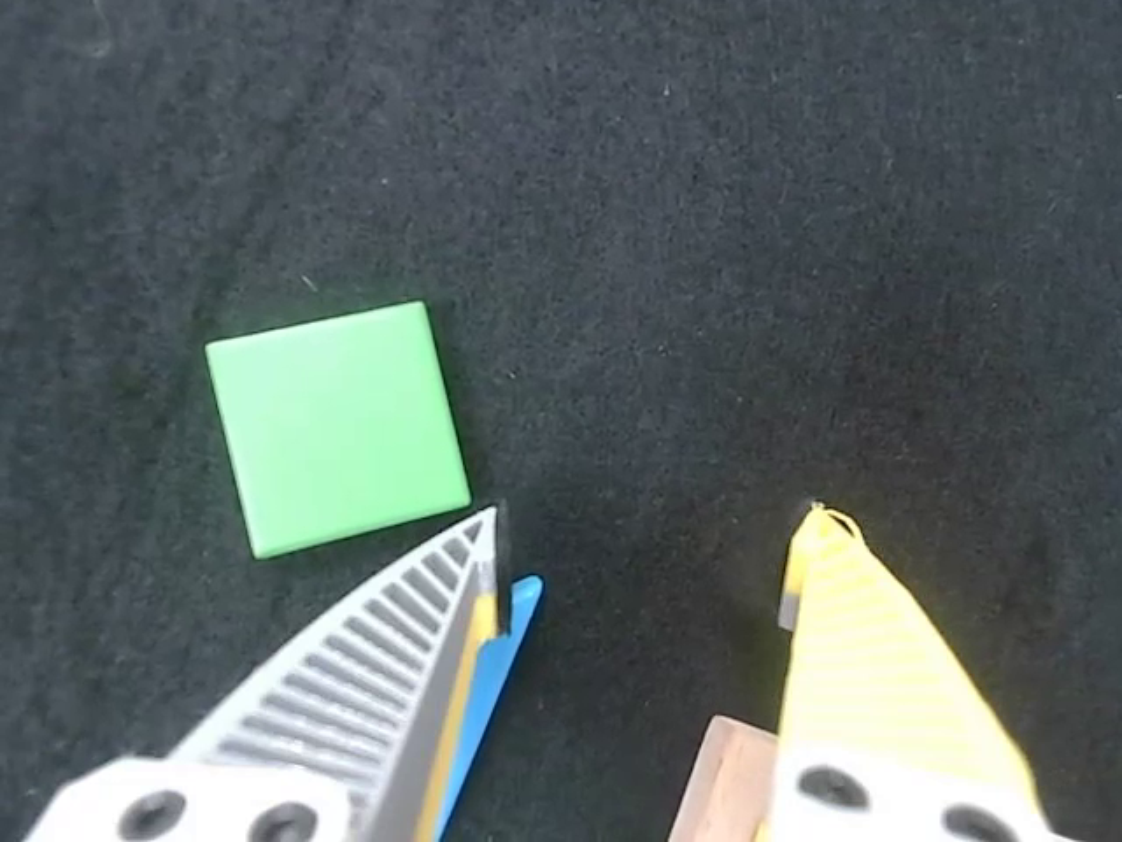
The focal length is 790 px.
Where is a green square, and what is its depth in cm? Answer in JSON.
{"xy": [333, 404], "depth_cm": 12.5}
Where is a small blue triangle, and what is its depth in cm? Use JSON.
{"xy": [493, 676], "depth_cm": 13.0}
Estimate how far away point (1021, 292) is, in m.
0.159
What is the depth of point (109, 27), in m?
0.133
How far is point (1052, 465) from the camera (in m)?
0.158
